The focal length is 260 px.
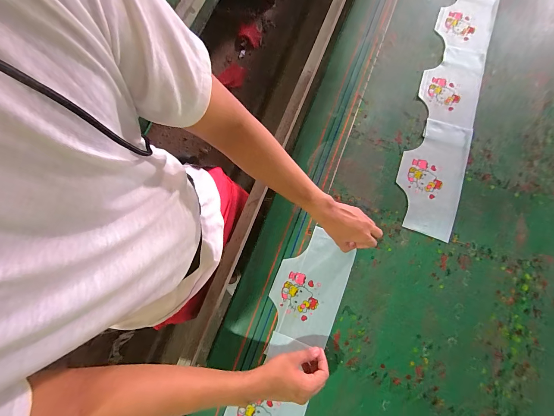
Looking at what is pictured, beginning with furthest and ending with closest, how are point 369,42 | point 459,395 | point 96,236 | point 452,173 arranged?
point 369,42, point 452,173, point 459,395, point 96,236

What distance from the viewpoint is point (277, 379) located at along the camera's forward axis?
0.45 m

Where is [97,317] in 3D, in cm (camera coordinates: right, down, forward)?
(-20.4, 12.4, 29.5)

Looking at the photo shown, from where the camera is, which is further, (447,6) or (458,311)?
(447,6)

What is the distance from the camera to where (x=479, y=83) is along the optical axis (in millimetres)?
733

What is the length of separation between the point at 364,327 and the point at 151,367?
43.4 centimetres

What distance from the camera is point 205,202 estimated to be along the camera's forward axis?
1.832ft

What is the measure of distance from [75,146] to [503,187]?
2.787ft

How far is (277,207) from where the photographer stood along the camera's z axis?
68.7 centimetres

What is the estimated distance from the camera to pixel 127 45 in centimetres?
22.0

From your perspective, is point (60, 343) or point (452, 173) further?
point (452, 173)

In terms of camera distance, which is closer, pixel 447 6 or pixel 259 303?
pixel 259 303

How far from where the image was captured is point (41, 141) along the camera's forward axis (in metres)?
0.18

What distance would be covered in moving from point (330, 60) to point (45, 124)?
0.85 m

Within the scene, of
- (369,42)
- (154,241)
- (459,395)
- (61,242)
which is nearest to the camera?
(61,242)

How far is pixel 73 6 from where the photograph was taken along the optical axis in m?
0.17

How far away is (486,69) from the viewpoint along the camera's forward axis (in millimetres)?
760

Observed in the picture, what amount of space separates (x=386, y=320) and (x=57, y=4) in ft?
2.27

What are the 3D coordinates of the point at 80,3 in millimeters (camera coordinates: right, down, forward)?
(-130, -135, 174)

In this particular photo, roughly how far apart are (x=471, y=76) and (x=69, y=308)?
1006mm

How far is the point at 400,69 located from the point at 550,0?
0.57 meters

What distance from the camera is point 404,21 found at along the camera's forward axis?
78.6cm

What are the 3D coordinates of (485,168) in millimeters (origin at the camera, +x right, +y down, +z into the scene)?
(529, -99, 673)
